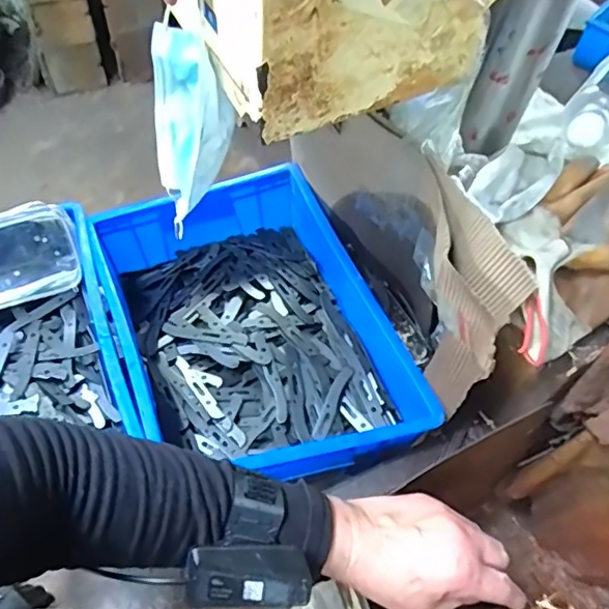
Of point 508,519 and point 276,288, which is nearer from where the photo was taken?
point 508,519

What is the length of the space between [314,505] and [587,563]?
0.370 m

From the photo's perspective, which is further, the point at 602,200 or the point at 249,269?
the point at 249,269

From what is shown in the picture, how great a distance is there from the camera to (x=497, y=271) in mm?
502

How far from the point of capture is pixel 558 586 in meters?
0.625

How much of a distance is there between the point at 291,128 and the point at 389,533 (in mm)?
304

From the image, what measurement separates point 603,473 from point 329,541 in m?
0.266

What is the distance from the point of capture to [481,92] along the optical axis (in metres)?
0.598

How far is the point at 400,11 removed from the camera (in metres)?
0.408

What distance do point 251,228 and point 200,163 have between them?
362 mm

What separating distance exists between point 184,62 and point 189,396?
37.5 cm

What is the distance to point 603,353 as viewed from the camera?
0.514 m

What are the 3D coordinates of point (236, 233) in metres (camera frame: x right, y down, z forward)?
(-0.103, -0.106, 0.862)

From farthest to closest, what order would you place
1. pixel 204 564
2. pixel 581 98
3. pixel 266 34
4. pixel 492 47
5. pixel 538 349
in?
pixel 581 98 > pixel 492 47 > pixel 538 349 > pixel 266 34 > pixel 204 564

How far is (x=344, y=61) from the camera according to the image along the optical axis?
41.9 centimetres

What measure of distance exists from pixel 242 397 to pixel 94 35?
5.517 ft

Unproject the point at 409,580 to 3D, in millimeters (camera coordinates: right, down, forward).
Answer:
(70, 186, 394)

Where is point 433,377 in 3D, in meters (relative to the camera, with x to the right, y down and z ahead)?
(0.134, 0.078, 0.624)

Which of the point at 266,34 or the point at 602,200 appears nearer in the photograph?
the point at 266,34

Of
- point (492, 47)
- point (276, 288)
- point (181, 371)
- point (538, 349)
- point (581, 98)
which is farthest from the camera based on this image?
point (276, 288)

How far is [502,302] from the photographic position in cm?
50.2

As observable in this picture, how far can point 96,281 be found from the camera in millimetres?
702

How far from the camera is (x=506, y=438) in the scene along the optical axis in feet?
1.690
